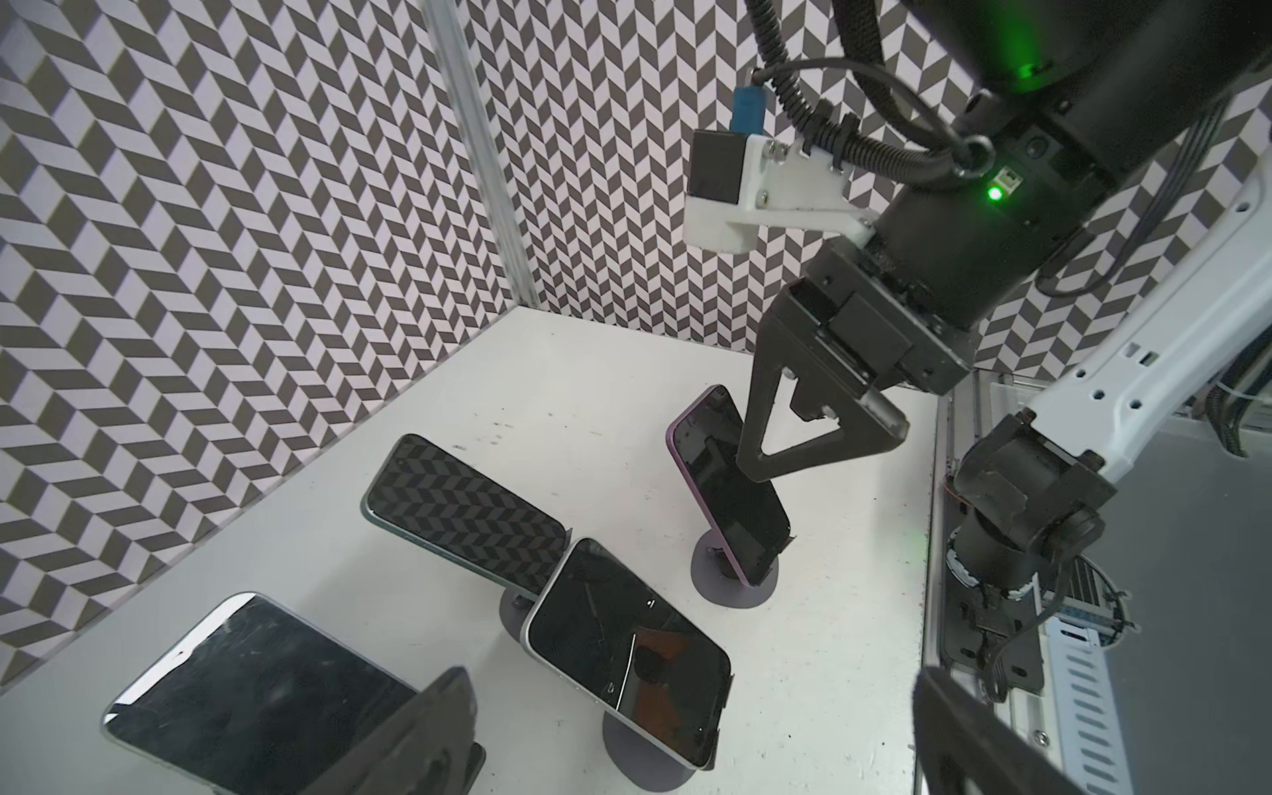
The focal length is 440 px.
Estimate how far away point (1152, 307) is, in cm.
27.7
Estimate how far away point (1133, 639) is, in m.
0.36
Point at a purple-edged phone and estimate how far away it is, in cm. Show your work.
Position in the image: (739, 503)
Endpoints: (691, 405), (771, 566)
Apparent size = √((771 - 691)² + (566 - 405)²) = 180 px
Actual size ≈ 14.6 cm
Depth = focal length × actual size / apparent size = 440 × 14.6 / 180 = 35.7 cm
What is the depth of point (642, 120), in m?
0.59
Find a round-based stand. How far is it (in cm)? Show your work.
Position in the image: (713, 575)
Endpoints: (692, 556), (771, 594)
Apparent size = √((771 - 692)² + (594 - 556)²) = 88 px
Actual size ≈ 7.9 cm
Depth = focal length × actual size / apparent size = 440 × 7.9 / 88 = 39.5 cm
